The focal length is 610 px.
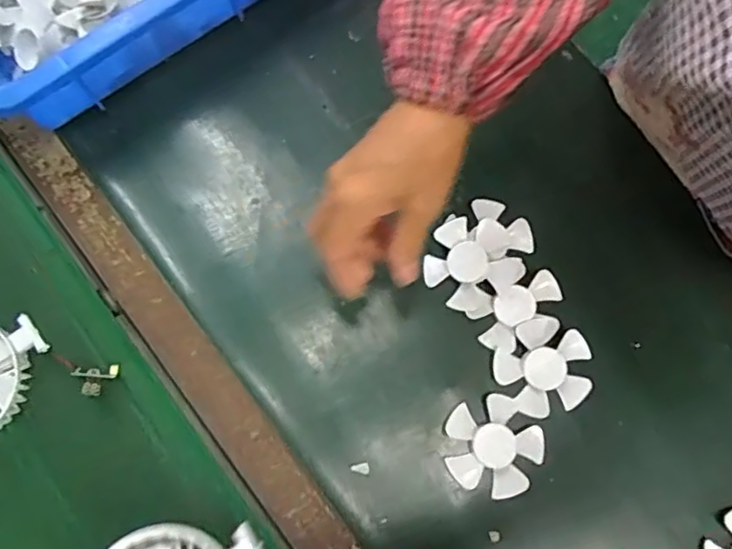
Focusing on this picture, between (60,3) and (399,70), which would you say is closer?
(399,70)

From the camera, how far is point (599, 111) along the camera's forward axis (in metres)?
0.499

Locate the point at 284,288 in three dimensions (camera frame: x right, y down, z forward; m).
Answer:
(-0.065, 0.012, 0.491)

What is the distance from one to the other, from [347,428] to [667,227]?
292 millimetres

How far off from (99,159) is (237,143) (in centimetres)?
11.3

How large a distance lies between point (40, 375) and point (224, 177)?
0.206m

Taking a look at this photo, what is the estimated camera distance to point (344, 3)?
53.3 centimetres

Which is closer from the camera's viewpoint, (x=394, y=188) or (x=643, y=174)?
(x=394, y=188)

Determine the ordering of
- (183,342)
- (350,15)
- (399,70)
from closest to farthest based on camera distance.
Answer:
(399,70), (183,342), (350,15)

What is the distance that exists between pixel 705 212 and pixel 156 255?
0.420m

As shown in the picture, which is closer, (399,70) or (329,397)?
(399,70)

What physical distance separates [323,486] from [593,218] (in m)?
0.291

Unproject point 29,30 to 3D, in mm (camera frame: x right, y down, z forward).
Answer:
(-266, -193, 483)

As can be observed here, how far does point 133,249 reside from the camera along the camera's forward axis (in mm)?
483

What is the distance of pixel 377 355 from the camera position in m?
0.475

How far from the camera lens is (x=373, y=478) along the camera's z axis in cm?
44.4

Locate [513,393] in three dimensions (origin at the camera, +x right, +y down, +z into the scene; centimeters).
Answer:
(11.0, 8.9, 45.5)

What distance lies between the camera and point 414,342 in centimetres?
47.6

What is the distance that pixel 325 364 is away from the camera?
0.472 metres

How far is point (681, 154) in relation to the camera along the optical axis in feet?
1.409

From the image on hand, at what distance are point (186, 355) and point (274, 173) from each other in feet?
0.535

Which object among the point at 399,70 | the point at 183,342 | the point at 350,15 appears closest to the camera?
the point at 399,70

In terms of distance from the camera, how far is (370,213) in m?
0.353
